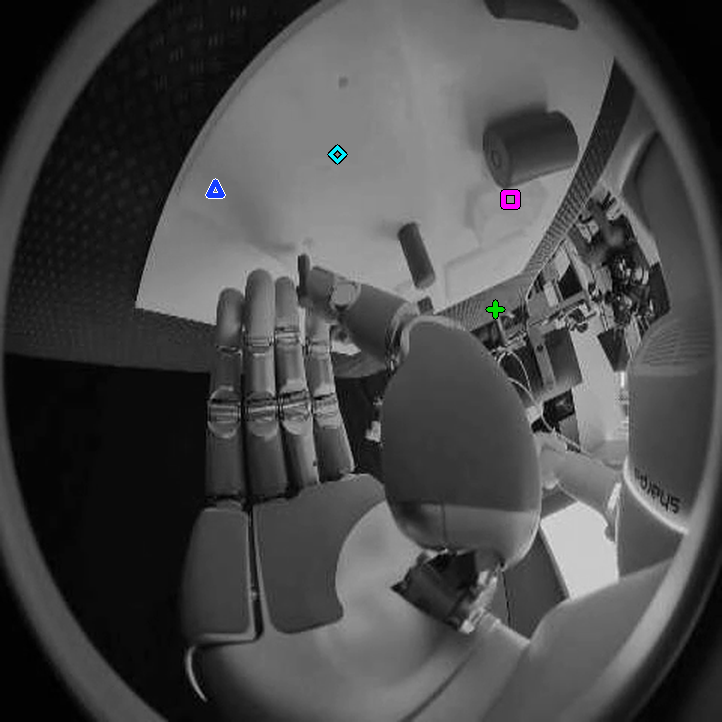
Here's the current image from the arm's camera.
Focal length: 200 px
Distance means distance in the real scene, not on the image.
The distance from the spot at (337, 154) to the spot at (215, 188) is 2.5 inches.
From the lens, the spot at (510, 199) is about 5.1 inches away.
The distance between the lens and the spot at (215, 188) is 2.9 inches.
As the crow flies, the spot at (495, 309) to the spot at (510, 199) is 18.6 inches.
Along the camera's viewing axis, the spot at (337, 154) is 3.2 inches out.
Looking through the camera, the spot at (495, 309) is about 20.2 inches away.
